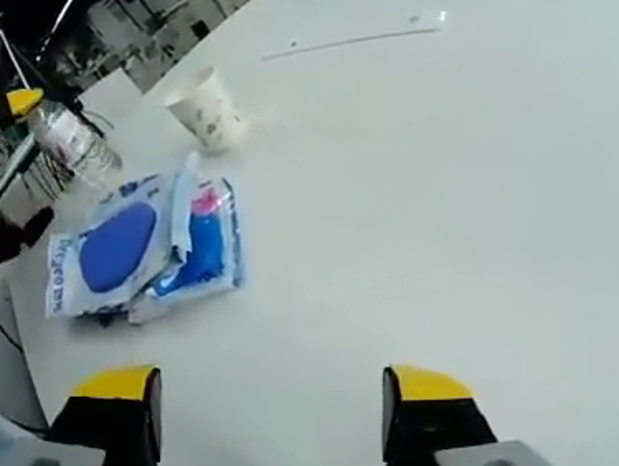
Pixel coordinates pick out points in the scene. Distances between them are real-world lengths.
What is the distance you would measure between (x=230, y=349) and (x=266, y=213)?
11.2cm

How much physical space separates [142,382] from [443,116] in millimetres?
262

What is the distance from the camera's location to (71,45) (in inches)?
153.17

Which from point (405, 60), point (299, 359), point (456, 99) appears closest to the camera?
point (299, 359)

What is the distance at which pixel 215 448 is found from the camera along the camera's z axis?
0.566 feet

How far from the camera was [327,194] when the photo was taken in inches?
10.23

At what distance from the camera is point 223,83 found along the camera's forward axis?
20.61 inches

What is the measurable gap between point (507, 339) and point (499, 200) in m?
0.084

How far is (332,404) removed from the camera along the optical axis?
0.165 m

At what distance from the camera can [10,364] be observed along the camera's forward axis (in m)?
0.314

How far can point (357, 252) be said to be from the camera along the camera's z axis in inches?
8.52

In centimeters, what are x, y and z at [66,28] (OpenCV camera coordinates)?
(-363.6, -315.0, 370.9)

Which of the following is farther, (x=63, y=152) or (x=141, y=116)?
(x=141, y=116)

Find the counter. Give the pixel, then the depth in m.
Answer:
(510,159), 0.199 m

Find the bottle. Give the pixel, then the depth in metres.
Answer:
[75,142], 0.333 metres

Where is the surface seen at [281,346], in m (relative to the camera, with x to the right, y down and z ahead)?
(-0.015, 0.067, 0.200)

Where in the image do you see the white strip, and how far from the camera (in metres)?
[359,40], 0.399 metres

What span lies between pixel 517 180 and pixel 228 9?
391.4 cm

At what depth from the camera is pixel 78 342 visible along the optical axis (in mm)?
291

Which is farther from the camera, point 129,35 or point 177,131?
point 129,35

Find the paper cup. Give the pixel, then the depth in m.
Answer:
(208, 106), 0.328 m
